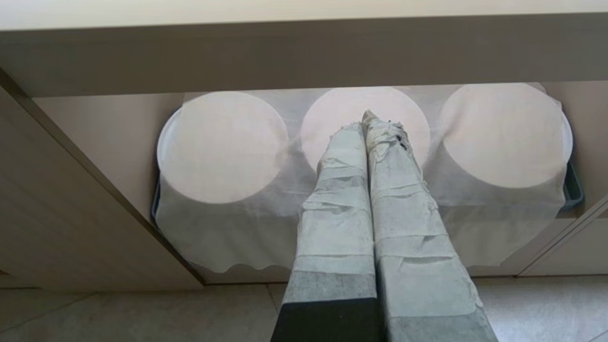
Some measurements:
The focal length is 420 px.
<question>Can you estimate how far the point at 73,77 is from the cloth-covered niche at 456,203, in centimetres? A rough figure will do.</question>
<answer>approx. 62 cm</answer>
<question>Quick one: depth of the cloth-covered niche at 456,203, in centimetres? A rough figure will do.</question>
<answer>approx. 75 cm</answer>
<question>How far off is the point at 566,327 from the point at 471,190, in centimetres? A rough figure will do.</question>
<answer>approx. 62 cm</answer>
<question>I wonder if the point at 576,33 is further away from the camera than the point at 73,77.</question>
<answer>no</answer>
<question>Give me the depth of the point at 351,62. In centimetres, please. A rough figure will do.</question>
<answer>approx. 41 cm</answer>
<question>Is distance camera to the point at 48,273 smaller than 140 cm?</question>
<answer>yes</answer>
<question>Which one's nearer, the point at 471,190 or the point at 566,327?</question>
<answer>the point at 471,190</answer>
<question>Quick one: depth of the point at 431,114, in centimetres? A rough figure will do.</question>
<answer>approx. 81 cm</answer>
